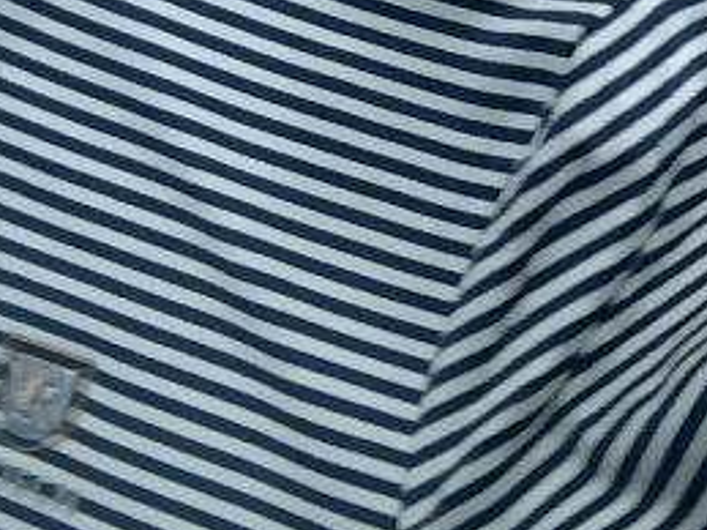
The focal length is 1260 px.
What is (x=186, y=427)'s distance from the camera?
25.9 cm

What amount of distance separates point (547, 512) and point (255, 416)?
0.201ft

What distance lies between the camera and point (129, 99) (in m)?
0.271

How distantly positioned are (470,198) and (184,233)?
0.194 feet

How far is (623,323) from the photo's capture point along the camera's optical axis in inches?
9.21

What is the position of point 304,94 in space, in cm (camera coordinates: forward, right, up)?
(26.2, -1.0, 3.5)

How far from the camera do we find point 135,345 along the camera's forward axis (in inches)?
10.43

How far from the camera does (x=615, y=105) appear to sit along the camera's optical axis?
0.236m

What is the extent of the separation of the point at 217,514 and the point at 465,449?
5.1 cm

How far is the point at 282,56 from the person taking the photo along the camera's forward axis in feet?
0.868

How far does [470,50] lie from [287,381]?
7.5cm

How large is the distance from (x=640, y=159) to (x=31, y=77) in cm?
13.1

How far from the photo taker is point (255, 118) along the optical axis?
0.263 meters

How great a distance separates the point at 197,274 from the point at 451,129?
2.30 inches

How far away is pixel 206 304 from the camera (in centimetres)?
26.0

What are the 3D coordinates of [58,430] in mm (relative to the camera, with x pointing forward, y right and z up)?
(267, -58, -33)

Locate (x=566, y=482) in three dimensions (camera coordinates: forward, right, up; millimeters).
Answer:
(229, 39, -40)

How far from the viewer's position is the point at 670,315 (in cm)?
23.1
